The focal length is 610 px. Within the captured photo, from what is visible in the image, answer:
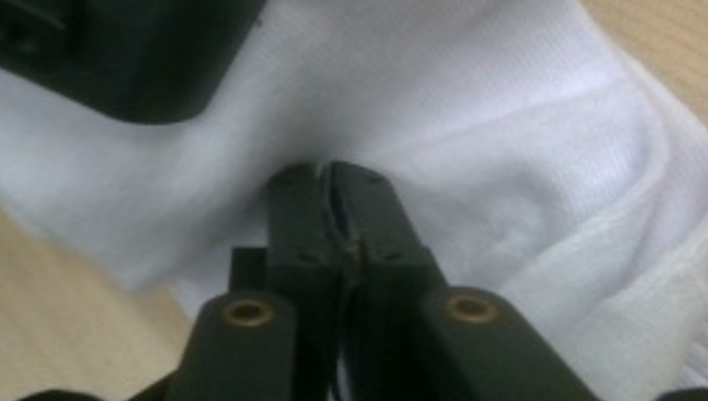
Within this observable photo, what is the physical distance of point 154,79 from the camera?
6.7cm

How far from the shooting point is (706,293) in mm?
105

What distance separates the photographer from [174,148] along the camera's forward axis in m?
0.086

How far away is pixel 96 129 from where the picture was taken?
0.261 ft

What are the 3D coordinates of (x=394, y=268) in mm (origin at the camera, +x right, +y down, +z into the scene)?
(4, 8, 71)

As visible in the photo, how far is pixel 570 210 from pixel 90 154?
0.073 m

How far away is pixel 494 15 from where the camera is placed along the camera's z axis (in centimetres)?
9.7

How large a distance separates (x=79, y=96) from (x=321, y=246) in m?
0.034

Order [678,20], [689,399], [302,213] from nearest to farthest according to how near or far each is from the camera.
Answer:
[689,399]
[302,213]
[678,20]

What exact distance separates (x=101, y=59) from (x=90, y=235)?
0.117 ft

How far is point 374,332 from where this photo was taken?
73mm

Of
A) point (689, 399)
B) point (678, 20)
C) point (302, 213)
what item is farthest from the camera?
point (678, 20)

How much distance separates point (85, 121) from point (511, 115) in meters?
0.065

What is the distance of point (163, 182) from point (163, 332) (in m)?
0.050

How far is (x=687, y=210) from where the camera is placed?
0.105 m

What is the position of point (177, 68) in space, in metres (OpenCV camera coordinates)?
(-0.021, -0.015, 0.068)

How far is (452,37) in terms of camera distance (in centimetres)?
9.7

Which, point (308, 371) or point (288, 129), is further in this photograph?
point (288, 129)

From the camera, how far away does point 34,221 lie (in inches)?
3.36

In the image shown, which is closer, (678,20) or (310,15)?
(310,15)

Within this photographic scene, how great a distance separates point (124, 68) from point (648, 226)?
8.3cm

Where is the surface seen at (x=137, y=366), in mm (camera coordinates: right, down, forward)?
(-46, 36, 126)
